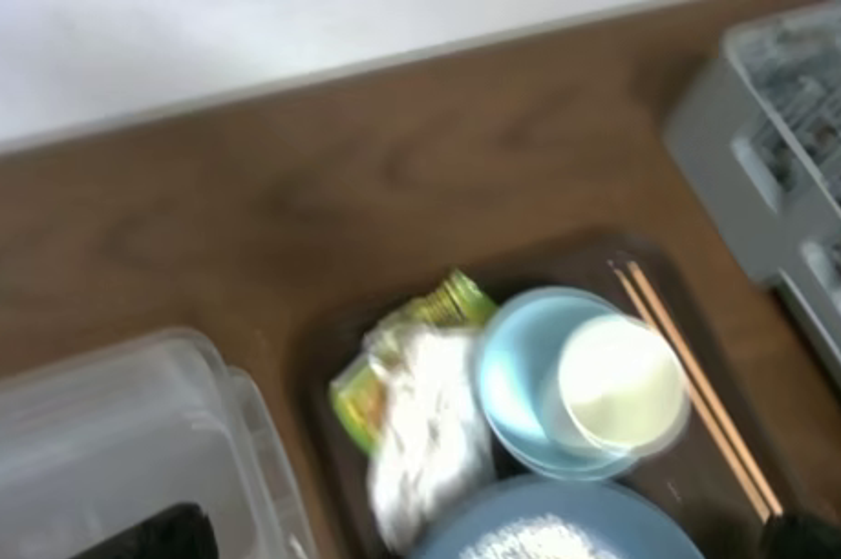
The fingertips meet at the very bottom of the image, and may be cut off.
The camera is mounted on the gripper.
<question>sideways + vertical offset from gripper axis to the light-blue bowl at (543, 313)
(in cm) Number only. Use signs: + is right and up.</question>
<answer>[+3.6, -9.3]</answer>
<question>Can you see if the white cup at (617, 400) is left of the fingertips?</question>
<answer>No.</answer>
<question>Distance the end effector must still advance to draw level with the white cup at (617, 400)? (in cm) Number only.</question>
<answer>21.9</answer>
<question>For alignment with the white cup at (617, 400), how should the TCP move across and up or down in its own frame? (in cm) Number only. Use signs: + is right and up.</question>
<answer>[+7.3, -11.5]</answer>
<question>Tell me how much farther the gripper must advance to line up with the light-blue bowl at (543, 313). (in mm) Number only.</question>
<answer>294</answer>
